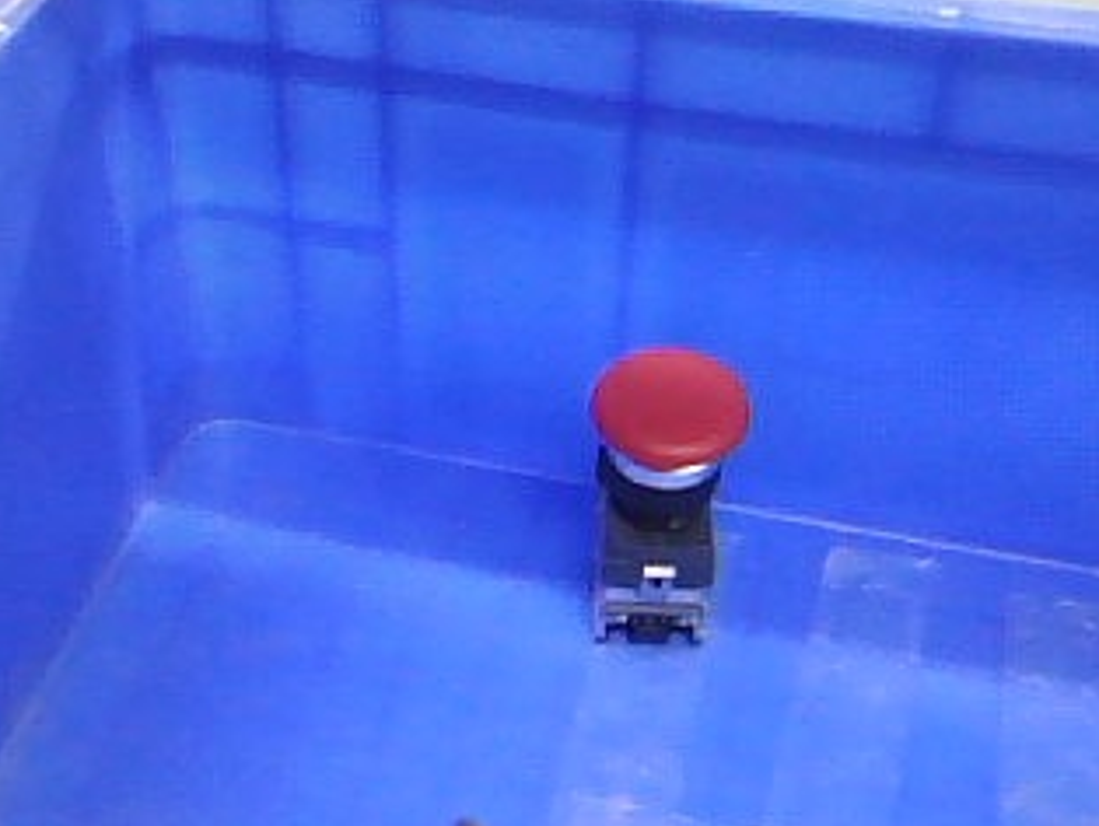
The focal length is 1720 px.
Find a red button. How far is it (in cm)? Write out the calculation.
Position in the image: (670, 407)
Opposite edges: (593, 411), (750, 411)
Size in the image = 750 − 593 = 157 px
Physical size ≈ 3.8 cm
Distance = focal length × physical size / size in the image = 1720 × 3.8 / 157 = 41.6 cm
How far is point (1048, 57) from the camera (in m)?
0.382
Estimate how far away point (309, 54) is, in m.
0.432
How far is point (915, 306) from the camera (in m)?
0.433
